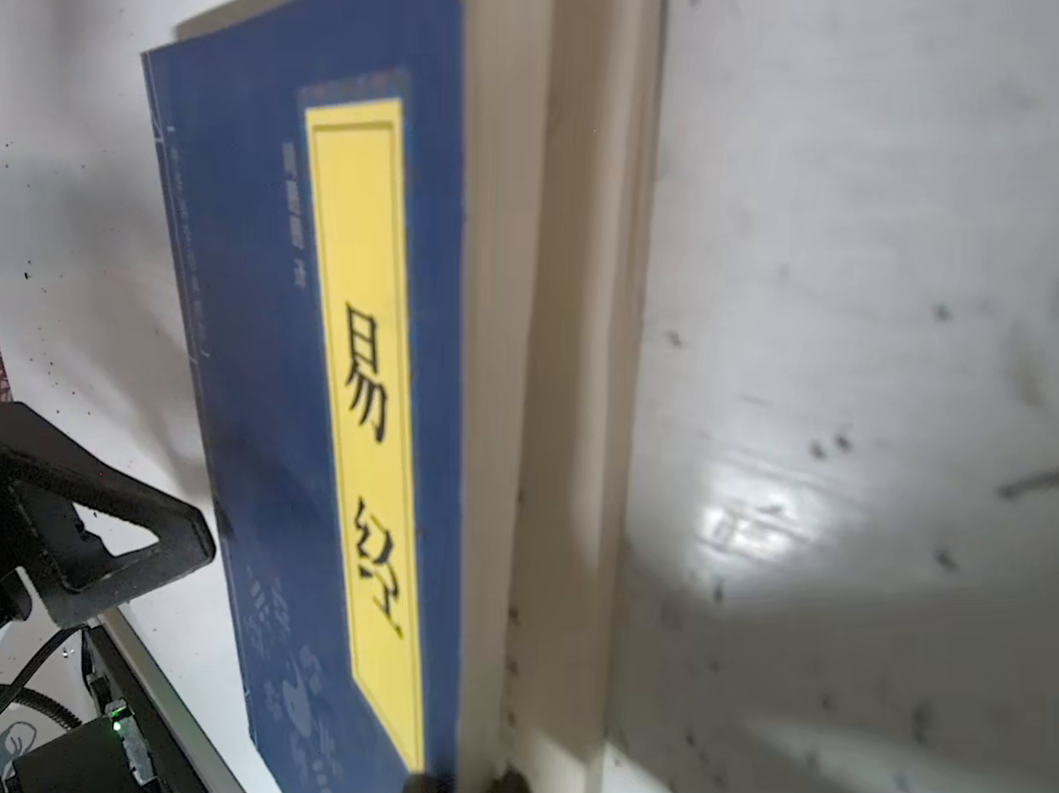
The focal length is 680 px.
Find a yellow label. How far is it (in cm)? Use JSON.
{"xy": [352, 131], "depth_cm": 8.5}
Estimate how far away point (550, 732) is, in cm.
11.0
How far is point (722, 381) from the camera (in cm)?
7.3
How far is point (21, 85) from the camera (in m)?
0.274
